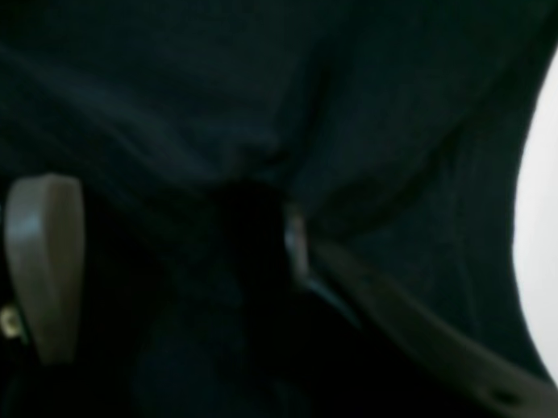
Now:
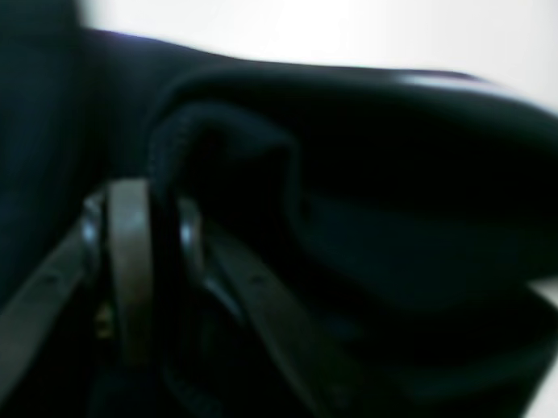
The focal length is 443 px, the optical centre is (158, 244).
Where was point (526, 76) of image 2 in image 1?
out of view
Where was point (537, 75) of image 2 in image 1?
out of view
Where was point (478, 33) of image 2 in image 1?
out of view
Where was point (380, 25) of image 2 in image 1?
out of view
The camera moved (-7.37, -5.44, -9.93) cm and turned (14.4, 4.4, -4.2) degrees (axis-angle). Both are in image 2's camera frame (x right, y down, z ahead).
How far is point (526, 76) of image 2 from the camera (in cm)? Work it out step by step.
In image 1: out of view, so can't triangulate
Estimated depth: about 25.3 cm
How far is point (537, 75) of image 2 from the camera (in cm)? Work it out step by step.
In image 1: out of view, so can't triangulate
Estimated depth: about 25.4 cm
